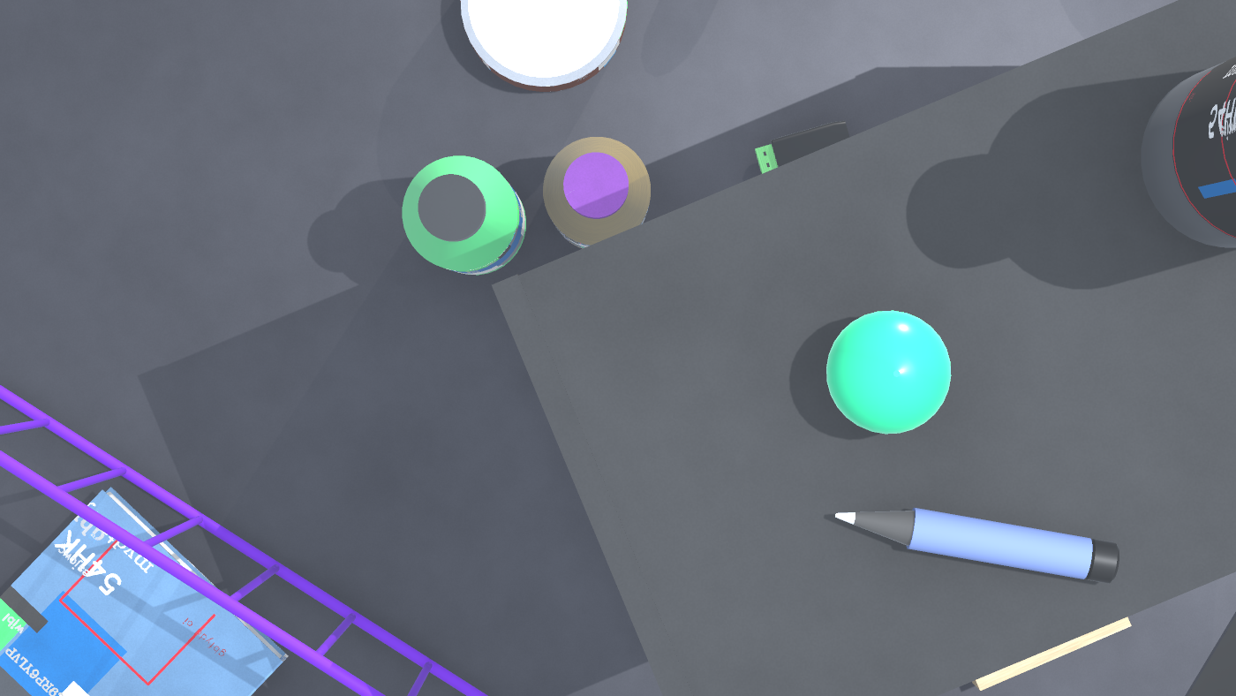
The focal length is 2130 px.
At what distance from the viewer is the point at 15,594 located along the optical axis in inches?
43.28

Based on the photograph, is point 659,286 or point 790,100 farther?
point 790,100

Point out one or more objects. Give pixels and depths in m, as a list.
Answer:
- ball [888, 372]: 0.665 m

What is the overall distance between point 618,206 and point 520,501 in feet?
0.693

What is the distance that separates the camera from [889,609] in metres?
0.706

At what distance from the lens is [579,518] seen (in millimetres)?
1119

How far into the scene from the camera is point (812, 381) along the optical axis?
2.313 ft

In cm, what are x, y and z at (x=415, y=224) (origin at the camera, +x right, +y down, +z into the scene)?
(-9.4, -5.7, 99.0)

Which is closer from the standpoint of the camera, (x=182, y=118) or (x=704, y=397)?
(x=704, y=397)

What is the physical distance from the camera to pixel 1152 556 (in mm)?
706

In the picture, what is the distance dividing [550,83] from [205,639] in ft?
1.107

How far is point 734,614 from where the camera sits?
2.317ft

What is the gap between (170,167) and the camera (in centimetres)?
111.6

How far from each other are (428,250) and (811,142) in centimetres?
22.8

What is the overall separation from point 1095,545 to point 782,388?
0.374ft

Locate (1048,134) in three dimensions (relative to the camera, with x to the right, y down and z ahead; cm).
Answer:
(14.3, -7.1, 70.4)

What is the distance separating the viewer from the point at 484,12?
108.0 centimetres
